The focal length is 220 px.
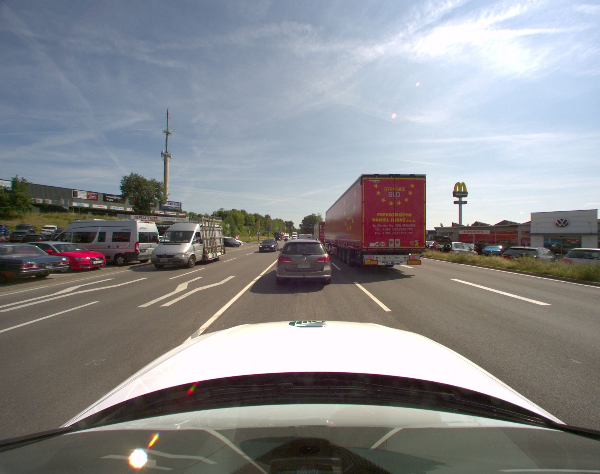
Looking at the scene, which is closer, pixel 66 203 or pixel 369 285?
pixel 369 285

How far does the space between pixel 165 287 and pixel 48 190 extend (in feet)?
255

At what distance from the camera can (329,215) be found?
1937 centimetres

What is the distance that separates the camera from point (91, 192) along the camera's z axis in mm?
62575

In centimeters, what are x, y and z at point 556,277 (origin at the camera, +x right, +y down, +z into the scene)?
(889, 146, 792)

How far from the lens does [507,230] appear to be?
28.9 m

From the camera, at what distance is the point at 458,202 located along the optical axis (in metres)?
46.3

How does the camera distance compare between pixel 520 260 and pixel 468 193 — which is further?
pixel 468 193

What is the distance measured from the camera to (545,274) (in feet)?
27.2

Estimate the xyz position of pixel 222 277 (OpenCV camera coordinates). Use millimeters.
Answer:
(-3300, 1654, 9030)

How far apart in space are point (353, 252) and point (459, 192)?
47042 millimetres

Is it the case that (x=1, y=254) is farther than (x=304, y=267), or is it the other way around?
(x=1, y=254)

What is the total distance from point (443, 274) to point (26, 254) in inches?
660

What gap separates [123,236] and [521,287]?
66.6 feet

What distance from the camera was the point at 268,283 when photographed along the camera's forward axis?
7.36m

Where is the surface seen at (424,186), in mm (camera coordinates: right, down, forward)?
(4751, -1915, 8840)

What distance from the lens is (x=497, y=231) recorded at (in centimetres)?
2951

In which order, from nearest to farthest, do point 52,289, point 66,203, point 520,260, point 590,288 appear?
point 590,288, point 52,289, point 520,260, point 66,203

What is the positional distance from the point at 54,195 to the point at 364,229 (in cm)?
8156

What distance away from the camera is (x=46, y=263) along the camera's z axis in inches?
341

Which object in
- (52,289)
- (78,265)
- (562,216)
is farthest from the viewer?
(562,216)

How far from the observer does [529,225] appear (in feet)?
83.4

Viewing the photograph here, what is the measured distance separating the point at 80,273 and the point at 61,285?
3.10m
